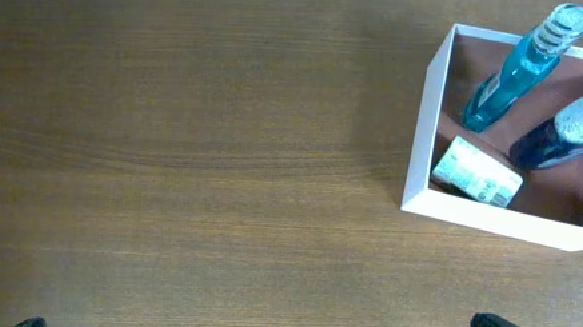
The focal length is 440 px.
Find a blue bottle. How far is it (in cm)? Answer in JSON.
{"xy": [532, 60], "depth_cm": 39.8}
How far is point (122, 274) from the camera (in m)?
0.502
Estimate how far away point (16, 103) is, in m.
0.570
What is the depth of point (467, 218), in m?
0.460
